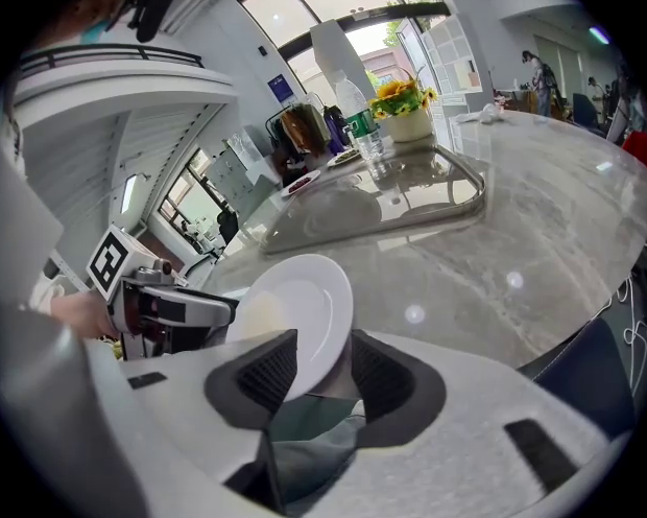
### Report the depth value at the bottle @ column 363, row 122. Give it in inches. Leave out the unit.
11.2

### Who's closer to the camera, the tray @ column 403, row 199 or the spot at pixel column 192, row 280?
tray @ column 403, row 199

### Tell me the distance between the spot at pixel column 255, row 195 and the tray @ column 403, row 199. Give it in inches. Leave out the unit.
127.0

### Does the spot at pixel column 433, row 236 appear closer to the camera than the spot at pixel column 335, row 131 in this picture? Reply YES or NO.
YES

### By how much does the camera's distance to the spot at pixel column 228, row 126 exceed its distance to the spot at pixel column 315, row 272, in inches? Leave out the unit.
81.8

